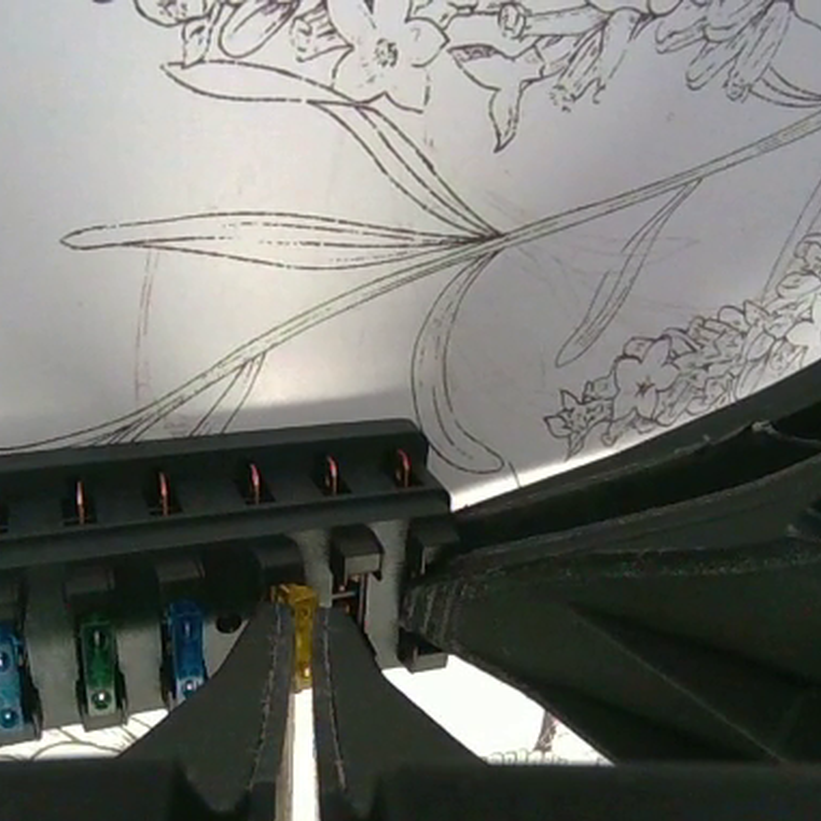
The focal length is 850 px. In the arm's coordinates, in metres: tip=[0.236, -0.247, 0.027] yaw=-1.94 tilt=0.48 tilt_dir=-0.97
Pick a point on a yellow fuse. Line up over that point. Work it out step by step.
Yellow fuse: at (300, 597)
Going straight down, the gripper lands at: (237, 530)
Gap right in the image ≈ 0.004 m
Gap up in the image ≈ 0.005 m (measured in the arm's xy plane; from this camera angle, the point appears below the landing spot)
Image right, in the arm's axes = (cos(yaw), sin(yaw)) = (cos(-1.94), sin(-1.94)) = (-0.361, -0.933)
Image up, in the arm's axes = (-sin(yaw), cos(yaw)) = (0.933, -0.361)
Move = gap right × image right + gap up × image up = 0.004 × (-0.361, -0.933) + 0.005 × (0.933, -0.361) = (0.003, -0.006) m
New position = tip + move = (0.236, -0.247) + (0.003, -0.006) = (0.239, -0.253) m
Distance to move = √(0.003² + (-0.006)²) = 0.007 m
Lined up before the move (within 0.02 m)? 0.007 < 0.02, so yes
